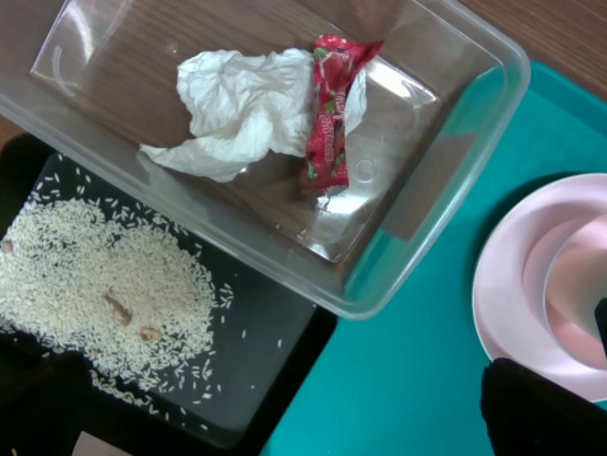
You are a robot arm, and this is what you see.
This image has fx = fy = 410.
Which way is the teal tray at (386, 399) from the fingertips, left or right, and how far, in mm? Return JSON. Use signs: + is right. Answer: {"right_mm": 84}
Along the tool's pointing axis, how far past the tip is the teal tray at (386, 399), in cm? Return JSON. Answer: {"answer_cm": 18.2}
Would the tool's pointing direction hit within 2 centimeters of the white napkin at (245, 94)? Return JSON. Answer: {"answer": false}
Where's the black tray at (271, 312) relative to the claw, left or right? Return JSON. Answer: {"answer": "left"}
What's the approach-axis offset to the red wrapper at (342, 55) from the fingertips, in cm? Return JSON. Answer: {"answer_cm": 25.4}
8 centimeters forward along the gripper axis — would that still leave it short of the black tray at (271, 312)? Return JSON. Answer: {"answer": true}
